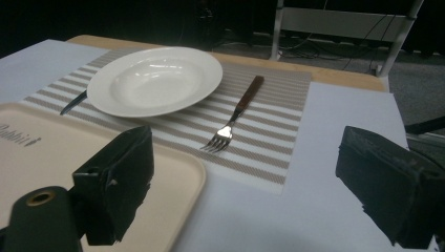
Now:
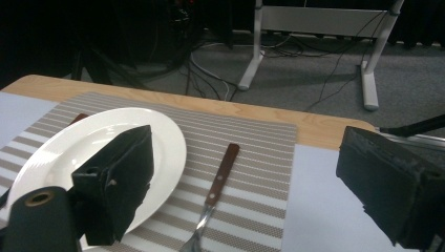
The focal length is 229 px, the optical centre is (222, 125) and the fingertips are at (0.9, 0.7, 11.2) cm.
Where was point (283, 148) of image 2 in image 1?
[300, 83]
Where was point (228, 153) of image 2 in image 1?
[255, 81]
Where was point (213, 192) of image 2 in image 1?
[242, 102]
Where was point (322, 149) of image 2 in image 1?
[333, 85]
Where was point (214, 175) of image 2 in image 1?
[243, 93]
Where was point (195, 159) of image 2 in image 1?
[227, 85]
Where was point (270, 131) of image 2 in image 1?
[289, 75]
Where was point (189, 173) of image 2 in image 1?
[221, 93]
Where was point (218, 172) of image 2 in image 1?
[247, 91]
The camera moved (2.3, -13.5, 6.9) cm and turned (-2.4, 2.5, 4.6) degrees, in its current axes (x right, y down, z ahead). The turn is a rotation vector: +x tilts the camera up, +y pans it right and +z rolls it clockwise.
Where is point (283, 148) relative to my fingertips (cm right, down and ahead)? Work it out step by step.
In image 1: (300, 83)
Lens distortion: small
With the camera's turn undone = (300, 83) rotated by (2.4, -2.5, -4.6) degrees = (286, 68)
Parallax in y = 68 - 148 = -80 px
Pixels from centre = 68 - 125 = -57 px
Depth = (focal length · move down - pixels from centre · move ahead) / parallax = (229 · (-13.5) - (-57) · 6.9) / (-80) = (-3091.5 - (-393.3)) / (-80) = -2698.2 / (-80) = 33.7 cm
Right of the camera = (x - centre x) · depth / focal length = (283 - 222) · 33.7 / 229 = 9.0 cm
Down from the camera = (y - centre y) · depth / focal length = (148 - 125) · 33.7 / 229 = 3.4 cm
Offset = (right, down, depth) - fingertips = (9.0, 3.4, 33.7) - (0.9, 0.7, 11.2) = (8.1, 2.7, 22.5) cm
Between the fingers? no
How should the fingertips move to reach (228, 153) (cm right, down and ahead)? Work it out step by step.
In image 1: (255, 81)
Lens distortion: small
With the camera's turn undone = (255, 81) rotated by (2.4, -2.5, -4.6) degrees = (241, 69)
Parallax in y = 69 - 153 = -84 px
Pixels from centre = 69 - 125 = -56 px
Depth = (focal length · move down - pixels from centre · move ahead) / parallax = (229 · (-13.5) - (-56) · 6.9) / (-84) = (-3091.5 - (-386.4)) / (-84) = -2705.1 / (-84) = 32.2 cm
Right of the camera = (x - centre x) · depth / focal length = (228 - 222) · 32.2 / 229 = 0.8 cm
Down from the camera = (y - centre y) · depth / focal length = (153 - 125) · 32.2 / 229 = 3.9 cm
Offset = (right, down, depth) - fingertips = (0.8, 3.9, 32.2) - (0.9, 0.7, 11.2) = (-0.1, 3.2, 21.0) cm
Between the fingers? no
